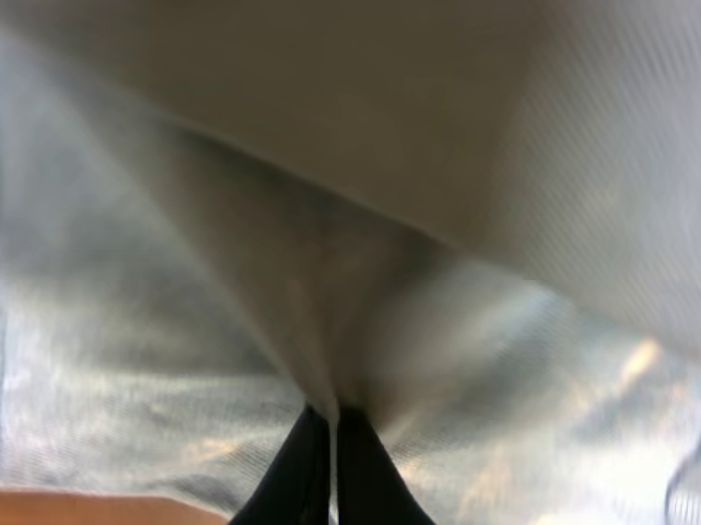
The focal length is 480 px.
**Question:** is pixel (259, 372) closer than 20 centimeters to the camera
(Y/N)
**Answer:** Y

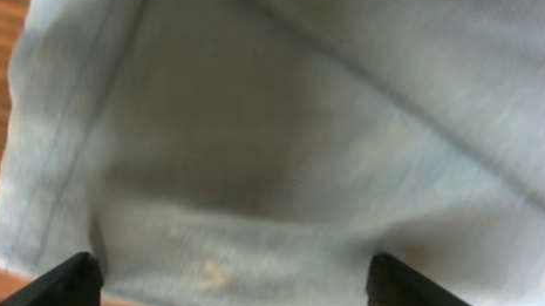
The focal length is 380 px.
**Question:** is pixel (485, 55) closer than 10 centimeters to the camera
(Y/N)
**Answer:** Y

